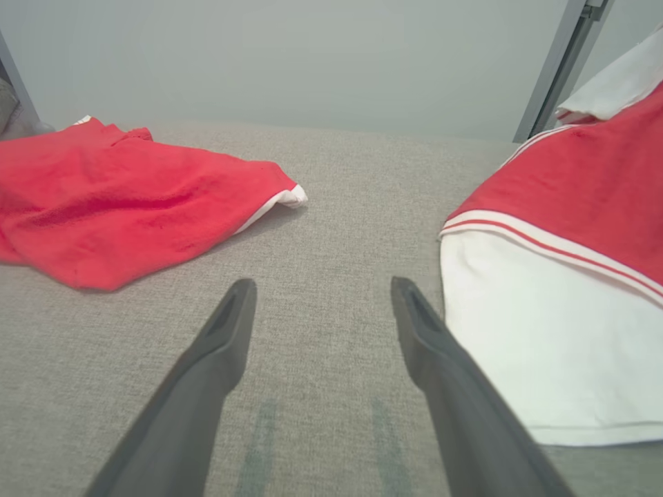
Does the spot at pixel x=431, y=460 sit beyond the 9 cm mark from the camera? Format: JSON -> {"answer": true}
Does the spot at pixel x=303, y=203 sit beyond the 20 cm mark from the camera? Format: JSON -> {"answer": true}
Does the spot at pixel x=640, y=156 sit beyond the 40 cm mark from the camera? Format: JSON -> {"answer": false}
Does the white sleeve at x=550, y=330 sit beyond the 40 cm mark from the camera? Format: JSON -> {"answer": false}
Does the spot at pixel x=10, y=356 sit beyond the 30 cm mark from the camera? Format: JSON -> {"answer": false}
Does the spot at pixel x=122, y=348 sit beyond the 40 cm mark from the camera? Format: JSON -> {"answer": false}
